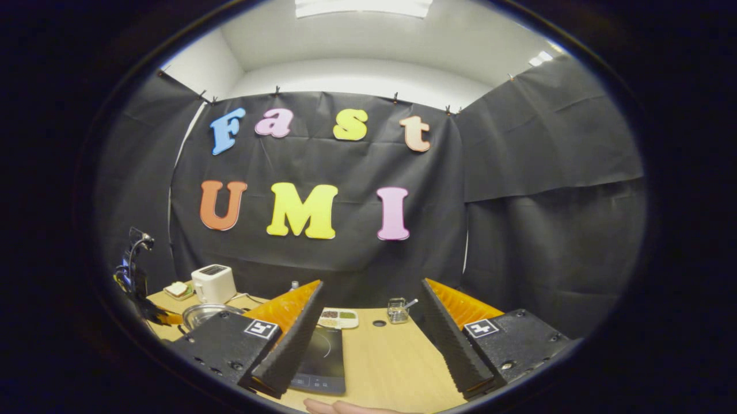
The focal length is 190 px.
**Tell me how far into the scene the dish @ (338, 317) sits, measured from the camera.
A. 1.175 meters
B. 0.645 meters**
B.

**camera to point (380, 150) distance pls
A. 0.468 meters
B. 1.009 meters**
B.

**Which one is closer to the lens, point (521, 175) or point (430, 112), in this image?
A. point (430, 112)
B. point (521, 175)**
B.

**Measure point (236, 128) to the dish @ (338, 317), straight line.
A. 2.850 meters
B. 6.081 meters
C. 1.336 meters**
C.

**Tell me if point (362, 73) is beyond 3 meters from the camera.
A. No
B. Yes**
A.

